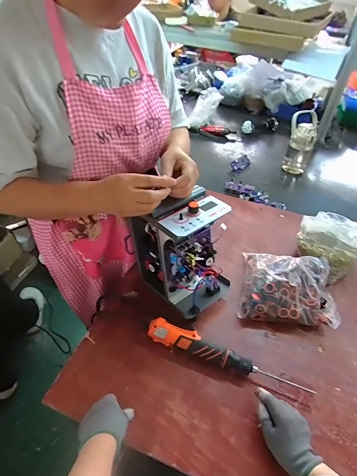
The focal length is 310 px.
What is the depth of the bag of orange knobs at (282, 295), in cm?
77.4
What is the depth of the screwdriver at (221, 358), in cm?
64.9
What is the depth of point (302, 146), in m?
1.232
